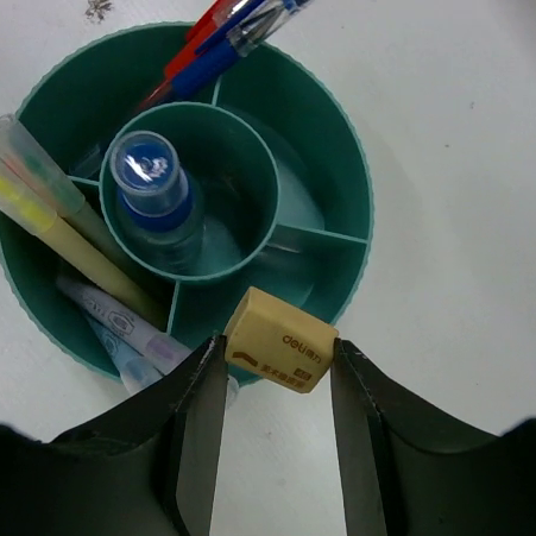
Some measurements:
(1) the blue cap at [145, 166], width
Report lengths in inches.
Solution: I'd estimate 0.8 inches.
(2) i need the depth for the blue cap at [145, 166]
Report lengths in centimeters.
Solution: The blue cap at [145, 166] sits about 13.9 centimeters away.
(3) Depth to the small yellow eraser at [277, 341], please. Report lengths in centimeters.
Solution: 14.2 centimeters, roughly.
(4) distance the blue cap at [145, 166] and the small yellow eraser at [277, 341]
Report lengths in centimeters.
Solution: Estimated: 6.5 centimeters.
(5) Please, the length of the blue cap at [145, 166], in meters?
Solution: It's 0.029 meters long.
